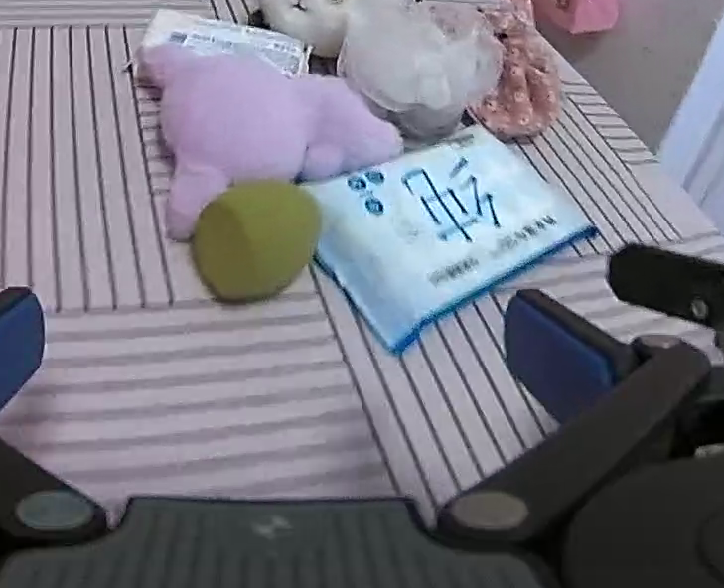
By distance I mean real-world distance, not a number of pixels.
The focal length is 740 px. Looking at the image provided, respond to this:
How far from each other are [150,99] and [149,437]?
181 mm

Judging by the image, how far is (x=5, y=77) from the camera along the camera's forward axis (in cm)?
31.9

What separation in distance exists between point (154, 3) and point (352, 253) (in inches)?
8.77

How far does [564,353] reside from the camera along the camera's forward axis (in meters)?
0.120

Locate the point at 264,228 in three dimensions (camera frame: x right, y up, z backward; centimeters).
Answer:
(-3.3, 2.2, -25.0)

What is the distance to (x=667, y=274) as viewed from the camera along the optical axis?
0.663 feet

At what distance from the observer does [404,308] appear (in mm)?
272

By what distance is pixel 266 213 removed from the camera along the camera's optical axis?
0.826ft

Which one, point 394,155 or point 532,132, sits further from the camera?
point 532,132

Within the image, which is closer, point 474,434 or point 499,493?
point 499,493

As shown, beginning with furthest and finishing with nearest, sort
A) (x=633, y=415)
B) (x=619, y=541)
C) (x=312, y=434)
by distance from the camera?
(x=312, y=434)
(x=633, y=415)
(x=619, y=541)

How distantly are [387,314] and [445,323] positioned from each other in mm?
27

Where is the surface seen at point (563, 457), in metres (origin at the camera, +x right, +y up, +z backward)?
(0.022, -0.018, -0.078)

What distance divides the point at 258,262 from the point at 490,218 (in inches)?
4.43

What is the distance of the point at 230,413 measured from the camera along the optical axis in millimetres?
239

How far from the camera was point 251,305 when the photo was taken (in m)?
0.270

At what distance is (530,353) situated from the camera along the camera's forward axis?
13.5cm

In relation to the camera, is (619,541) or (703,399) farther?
(703,399)

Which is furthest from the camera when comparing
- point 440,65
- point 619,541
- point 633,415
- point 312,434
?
point 440,65

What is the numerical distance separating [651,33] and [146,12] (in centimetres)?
71.1

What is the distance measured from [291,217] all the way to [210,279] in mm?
37

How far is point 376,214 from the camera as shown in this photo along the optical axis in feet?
0.955

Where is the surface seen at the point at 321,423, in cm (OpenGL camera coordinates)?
(-1.3, -4.3, -24.5)
